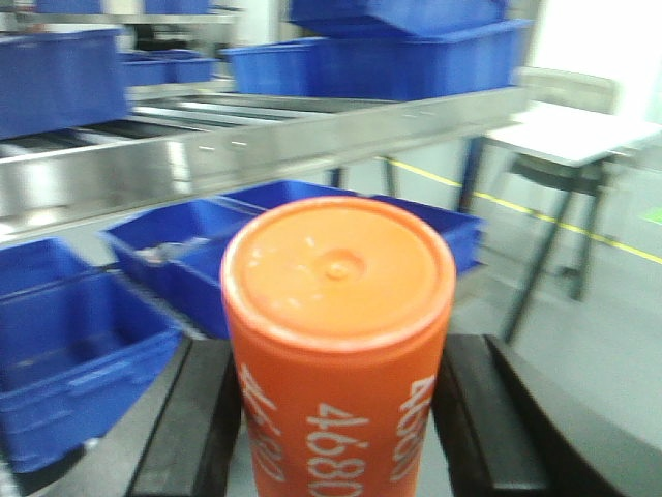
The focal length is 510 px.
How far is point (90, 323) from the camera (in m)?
1.348
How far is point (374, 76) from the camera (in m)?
1.346
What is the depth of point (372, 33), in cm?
127.5
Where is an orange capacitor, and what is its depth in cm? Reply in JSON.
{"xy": [340, 343], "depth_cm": 8.0}
